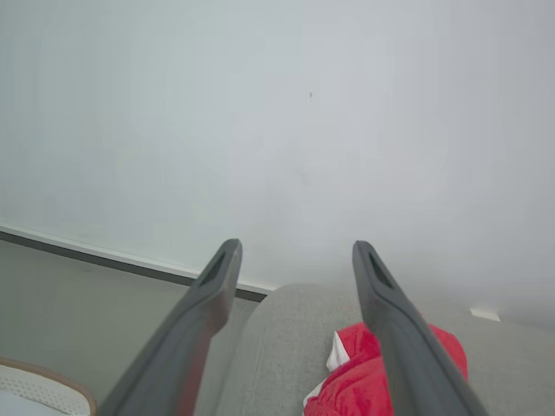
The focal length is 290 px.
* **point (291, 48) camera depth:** 0.494 m
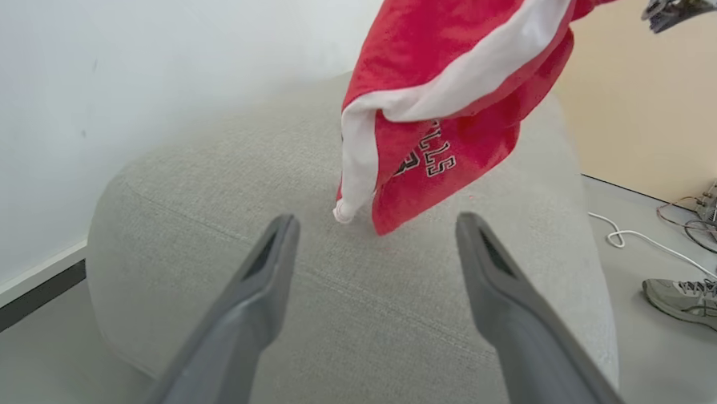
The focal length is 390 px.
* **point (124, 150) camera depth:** 0.658 m
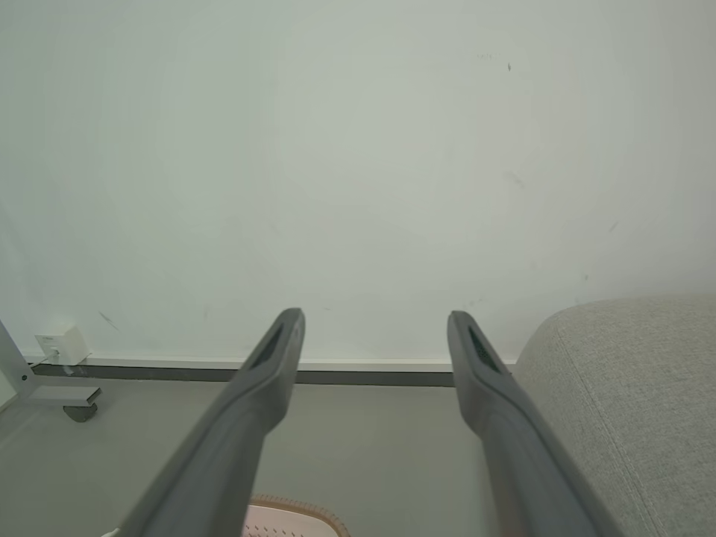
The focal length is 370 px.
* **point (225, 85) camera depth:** 0.603 m
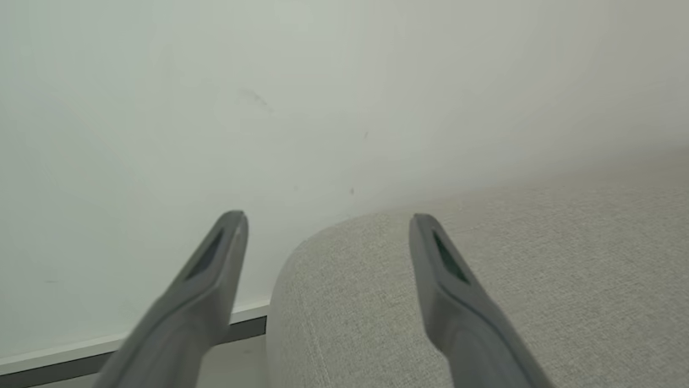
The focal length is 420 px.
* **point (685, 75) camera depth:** 0.747 m
